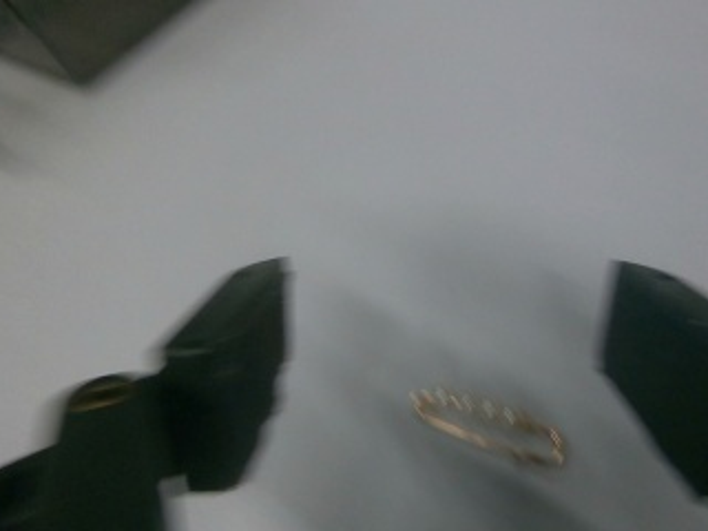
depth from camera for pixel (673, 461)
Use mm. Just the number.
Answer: 70
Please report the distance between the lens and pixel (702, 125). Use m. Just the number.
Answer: 0.160
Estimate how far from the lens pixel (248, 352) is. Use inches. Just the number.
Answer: 2.9
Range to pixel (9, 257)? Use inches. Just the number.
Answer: 7.6
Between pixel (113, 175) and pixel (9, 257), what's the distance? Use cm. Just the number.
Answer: 4.8
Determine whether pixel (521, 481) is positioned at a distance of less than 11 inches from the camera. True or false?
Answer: True
